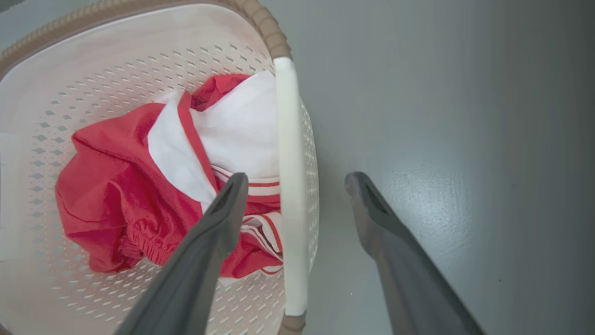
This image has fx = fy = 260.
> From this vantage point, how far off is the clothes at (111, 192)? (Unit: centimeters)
22.3
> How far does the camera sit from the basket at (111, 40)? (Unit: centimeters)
18.3
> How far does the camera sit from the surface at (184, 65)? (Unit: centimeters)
21.6
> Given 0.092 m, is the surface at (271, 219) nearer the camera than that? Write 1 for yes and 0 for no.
0
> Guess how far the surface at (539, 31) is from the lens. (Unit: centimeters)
21.5
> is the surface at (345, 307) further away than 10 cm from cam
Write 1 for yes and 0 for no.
1
